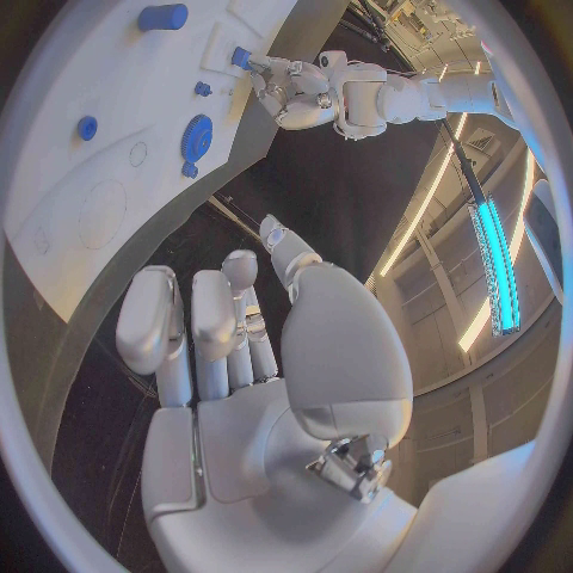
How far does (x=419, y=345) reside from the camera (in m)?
1.876

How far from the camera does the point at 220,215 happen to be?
2.632 feet

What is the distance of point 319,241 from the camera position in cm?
117.4

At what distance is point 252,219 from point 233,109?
0.855 metres

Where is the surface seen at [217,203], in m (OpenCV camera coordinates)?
(-0.384, -0.405, 0.890)

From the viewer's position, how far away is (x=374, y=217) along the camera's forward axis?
1.044m

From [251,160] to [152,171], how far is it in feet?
1.484

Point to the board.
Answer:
[108, 156]

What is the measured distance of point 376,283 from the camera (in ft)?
6.514

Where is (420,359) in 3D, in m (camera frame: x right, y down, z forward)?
(2.127, 0.898, 1.793)

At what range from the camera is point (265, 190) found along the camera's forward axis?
0.993 metres

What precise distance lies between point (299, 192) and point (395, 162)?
728 mm

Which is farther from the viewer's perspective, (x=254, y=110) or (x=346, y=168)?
(x=346, y=168)

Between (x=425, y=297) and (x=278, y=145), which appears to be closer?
(x=278, y=145)

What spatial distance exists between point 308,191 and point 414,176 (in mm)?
851

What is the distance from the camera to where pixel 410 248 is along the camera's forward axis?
2.097m

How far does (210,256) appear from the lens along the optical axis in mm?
772

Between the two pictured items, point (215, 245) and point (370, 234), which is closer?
point (215, 245)
